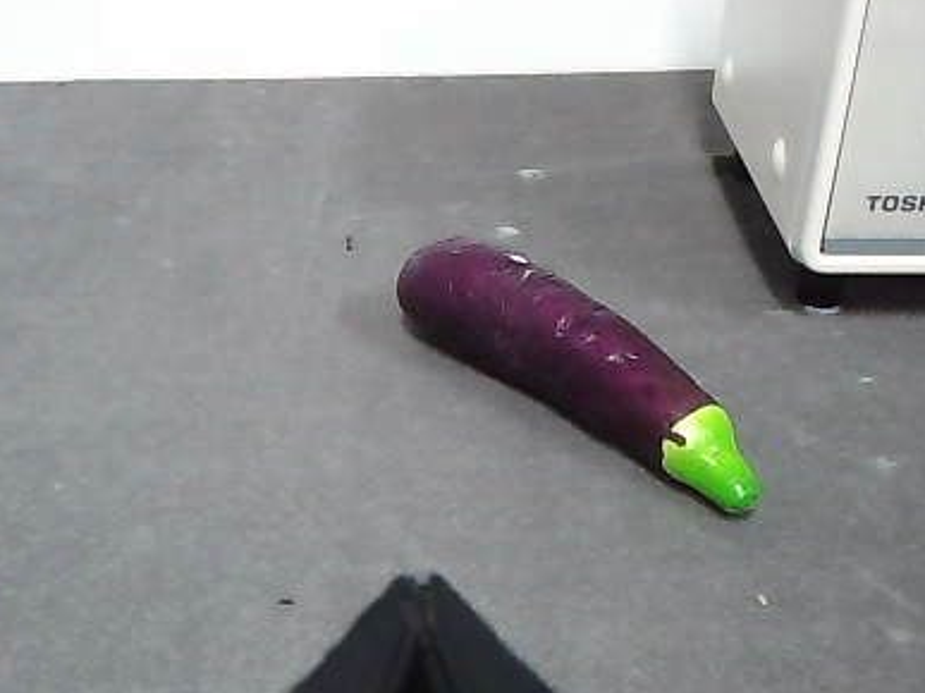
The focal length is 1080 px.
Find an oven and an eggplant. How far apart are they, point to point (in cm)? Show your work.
Oven: at (830, 58), depth ~ 38.5 cm
Eggplant: at (555, 335), depth ~ 36.6 cm
Offset across the image ~ 14.0 cm
Depth offset = 38.5 - 36.6 = 1.9 cm
Total distance = sqrt(offset across the image**2 + depth offset**2) = sqrt(14.0**2 + 1.9**2) = 14.1 cm
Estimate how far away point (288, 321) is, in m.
0.44
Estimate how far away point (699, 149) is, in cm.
60.2
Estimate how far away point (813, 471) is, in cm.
35.0
